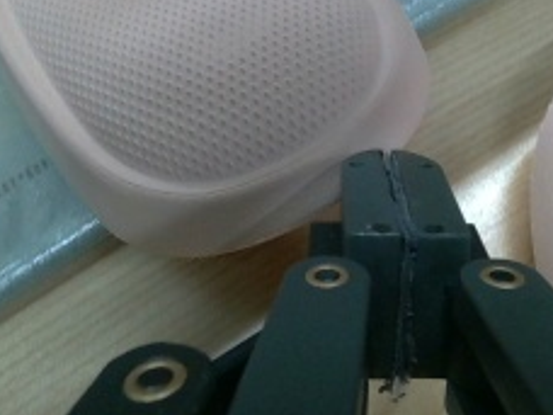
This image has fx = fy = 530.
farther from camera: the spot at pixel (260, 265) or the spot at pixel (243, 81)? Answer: spot at pixel (260, 265)
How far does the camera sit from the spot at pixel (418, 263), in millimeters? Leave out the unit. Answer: 81
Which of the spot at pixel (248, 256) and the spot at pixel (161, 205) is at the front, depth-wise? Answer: spot at pixel (161, 205)
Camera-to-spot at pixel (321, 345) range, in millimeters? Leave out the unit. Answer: 63
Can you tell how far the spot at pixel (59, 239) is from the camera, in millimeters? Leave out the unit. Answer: 140
